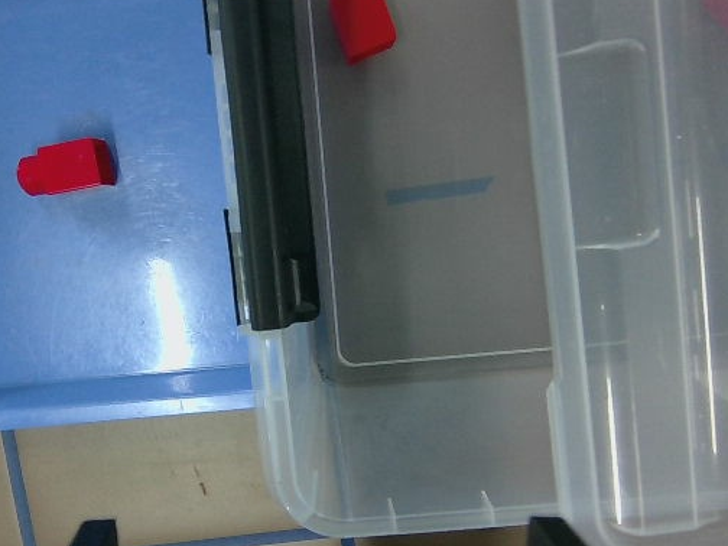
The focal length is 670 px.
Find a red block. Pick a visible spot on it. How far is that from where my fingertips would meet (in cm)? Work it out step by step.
Where the fingertips would meet: at (326, 524), depth ≈ 16.0 cm
Red block: at (77, 165), depth ≈ 43.6 cm
Ahead = object depth − fingertip depth = 43.6 − 16.0 = 27.6 cm
Right of the fingertips ≈ -14.2 cm
Down from the fingertips ≈ -13.4 cm
Total distance = √(ahead² + right² + down²) = √(27.6² + (-14.2)² + (-13.4)²) = 33.8 cm
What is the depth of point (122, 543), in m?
0.504
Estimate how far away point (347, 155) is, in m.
0.455
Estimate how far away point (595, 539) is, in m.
0.304
